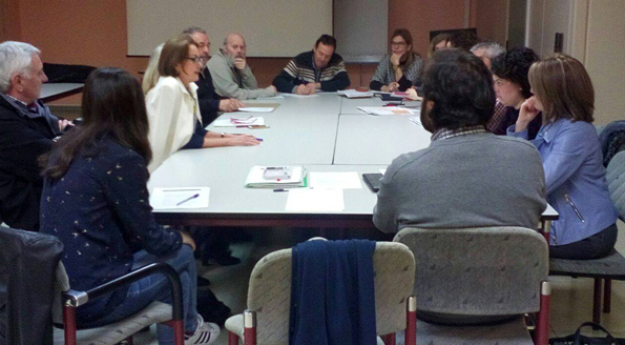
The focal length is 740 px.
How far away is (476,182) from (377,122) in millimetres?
2399

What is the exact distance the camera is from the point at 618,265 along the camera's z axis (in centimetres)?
265

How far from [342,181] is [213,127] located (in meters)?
1.55

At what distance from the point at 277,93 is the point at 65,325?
4.13 m

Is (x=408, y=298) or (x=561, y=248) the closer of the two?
(x=408, y=298)

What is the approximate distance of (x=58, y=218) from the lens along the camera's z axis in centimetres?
209

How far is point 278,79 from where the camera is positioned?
236 inches

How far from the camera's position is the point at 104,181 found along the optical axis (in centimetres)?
208

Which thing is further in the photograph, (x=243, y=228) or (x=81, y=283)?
(x=243, y=228)

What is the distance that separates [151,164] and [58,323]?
3.82 feet

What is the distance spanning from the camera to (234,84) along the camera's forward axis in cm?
538

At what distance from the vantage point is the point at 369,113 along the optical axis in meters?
4.70

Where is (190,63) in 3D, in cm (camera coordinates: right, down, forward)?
(-57, -51, 346)

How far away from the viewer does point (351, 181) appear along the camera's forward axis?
2.74m

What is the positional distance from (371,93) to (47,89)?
273 centimetres

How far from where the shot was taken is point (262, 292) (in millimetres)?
1694

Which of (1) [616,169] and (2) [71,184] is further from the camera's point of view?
(1) [616,169]

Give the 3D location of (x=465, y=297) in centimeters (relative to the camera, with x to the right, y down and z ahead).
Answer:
(40, 33, 194)

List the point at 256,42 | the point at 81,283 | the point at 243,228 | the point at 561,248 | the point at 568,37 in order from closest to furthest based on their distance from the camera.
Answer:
1. the point at 81,283
2. the point at 561,248
3. the point at 243,228
4. the point at 568,37
5. the point at 256,42

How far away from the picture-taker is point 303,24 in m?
7.82

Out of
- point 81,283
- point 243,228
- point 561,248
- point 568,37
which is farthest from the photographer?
point 568,37

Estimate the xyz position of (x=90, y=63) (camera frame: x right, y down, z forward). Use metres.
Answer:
(-2.55, -1.25, 8.44)

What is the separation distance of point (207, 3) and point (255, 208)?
5760 mm
